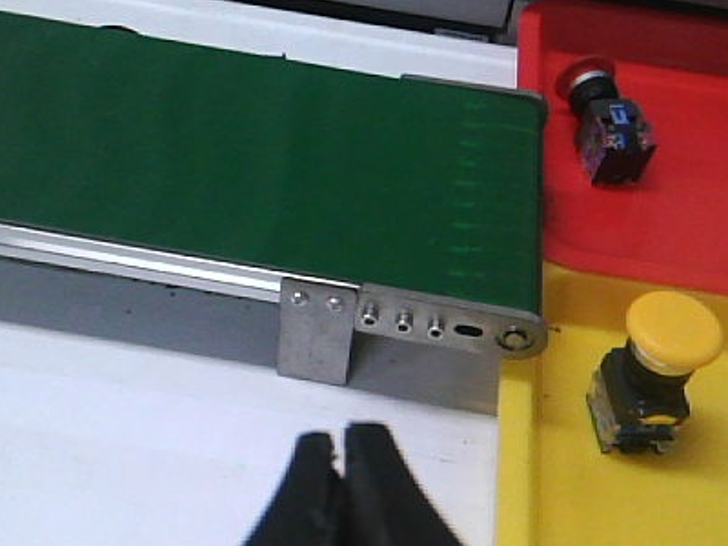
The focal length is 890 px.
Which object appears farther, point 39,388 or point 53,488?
point 39,388

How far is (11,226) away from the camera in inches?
15.09

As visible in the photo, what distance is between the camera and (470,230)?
406 mm

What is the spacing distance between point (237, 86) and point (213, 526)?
0.220m

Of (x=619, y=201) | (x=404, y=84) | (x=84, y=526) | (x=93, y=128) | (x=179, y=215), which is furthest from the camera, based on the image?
(x=619, y=201)

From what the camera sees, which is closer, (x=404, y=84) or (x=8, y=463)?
(x=8, y=463)

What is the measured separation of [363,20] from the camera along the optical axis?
64.5 cm

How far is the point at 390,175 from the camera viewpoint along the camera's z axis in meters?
0.426

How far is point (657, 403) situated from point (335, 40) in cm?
35.2

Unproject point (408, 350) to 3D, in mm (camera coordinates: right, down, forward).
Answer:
(22, 38, 446)

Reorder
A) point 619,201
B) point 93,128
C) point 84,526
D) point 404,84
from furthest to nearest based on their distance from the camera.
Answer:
point 619,201 → point 404,84 → point 93,128 → point 84,526

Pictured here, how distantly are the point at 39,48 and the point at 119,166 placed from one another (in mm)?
104

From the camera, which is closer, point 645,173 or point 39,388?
point 39,388

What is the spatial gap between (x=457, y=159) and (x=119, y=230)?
165 millimetres

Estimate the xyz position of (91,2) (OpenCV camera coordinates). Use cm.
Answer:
(-19.2, -19.1, 62.6)

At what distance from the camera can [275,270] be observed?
38.1cm

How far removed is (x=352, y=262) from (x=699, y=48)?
13.76 inches

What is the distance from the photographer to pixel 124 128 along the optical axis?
431 millimetres

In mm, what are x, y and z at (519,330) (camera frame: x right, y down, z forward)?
(65, 24, 377)

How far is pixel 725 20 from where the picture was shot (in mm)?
598

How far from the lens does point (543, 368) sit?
0.442 metres

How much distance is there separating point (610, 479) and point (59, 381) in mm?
254

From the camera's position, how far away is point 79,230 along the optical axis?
384 mm
